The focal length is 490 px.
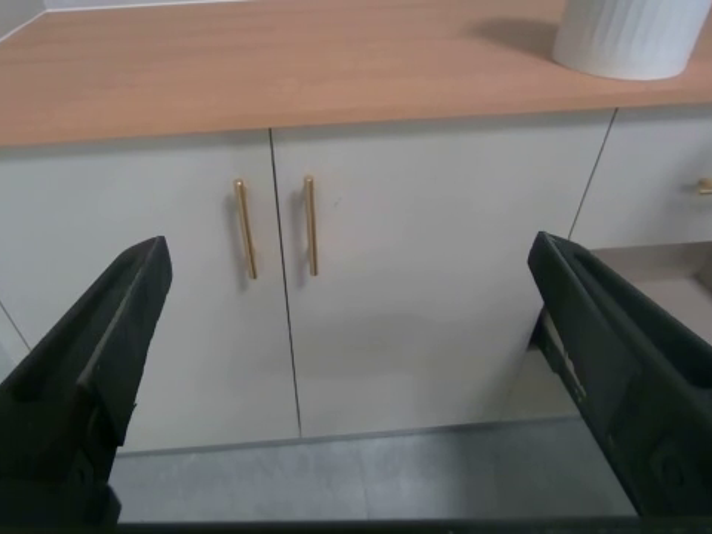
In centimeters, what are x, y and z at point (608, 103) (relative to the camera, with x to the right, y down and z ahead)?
(27.3, -17.8, 55.7)

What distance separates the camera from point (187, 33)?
2.548 ft

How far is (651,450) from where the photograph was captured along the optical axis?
86 millimetres

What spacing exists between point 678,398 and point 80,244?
0.641 meters

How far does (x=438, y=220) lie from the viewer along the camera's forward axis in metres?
0.642

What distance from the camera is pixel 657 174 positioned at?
2.122ft

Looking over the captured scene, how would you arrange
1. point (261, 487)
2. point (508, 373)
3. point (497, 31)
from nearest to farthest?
1. point (497, 31)
2. point (508, 373)
3. point (261, 487)

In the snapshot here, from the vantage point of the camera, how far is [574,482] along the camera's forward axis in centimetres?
103.7

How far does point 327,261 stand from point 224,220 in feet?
0.488

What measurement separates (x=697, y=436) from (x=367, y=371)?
0.782 meters

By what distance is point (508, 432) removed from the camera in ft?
3.635

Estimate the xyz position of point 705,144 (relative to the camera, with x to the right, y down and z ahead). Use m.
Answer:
(0.418, -0.147, 0.626)

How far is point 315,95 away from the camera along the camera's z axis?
541 millimetres

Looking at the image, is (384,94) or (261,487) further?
(261,487)

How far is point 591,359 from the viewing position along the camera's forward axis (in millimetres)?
106

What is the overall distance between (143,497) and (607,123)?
104.0 centimetres

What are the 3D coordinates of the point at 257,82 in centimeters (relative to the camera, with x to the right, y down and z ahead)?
(-11.9, -22.0, 58.0)

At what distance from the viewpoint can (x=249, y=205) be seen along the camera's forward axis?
0.584 m

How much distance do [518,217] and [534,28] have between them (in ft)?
1.013

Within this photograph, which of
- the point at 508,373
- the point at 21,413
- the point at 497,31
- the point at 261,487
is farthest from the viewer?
the point at 261,487

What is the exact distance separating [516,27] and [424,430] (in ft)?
2.643

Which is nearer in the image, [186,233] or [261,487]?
[186,233]

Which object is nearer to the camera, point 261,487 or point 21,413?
point 21,413
